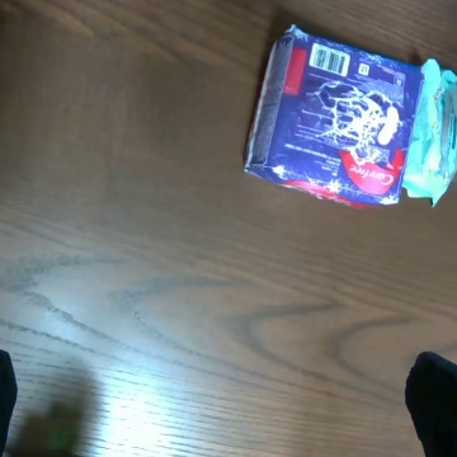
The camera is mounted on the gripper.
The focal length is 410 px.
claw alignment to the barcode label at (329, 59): right by 9.5 centimetres, then up by 5.0 centimetres
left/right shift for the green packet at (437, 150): right by 20.3 centimetres
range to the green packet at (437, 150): 36.5 centimetres
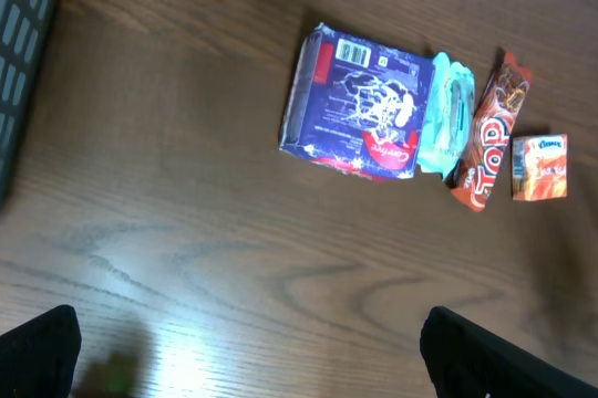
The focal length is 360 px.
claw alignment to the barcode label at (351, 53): right by 9.4 centimetres, then up by 4.8 centimetres
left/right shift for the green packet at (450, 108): right by 20.7 centimetres
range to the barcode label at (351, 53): 32.8 centimetres
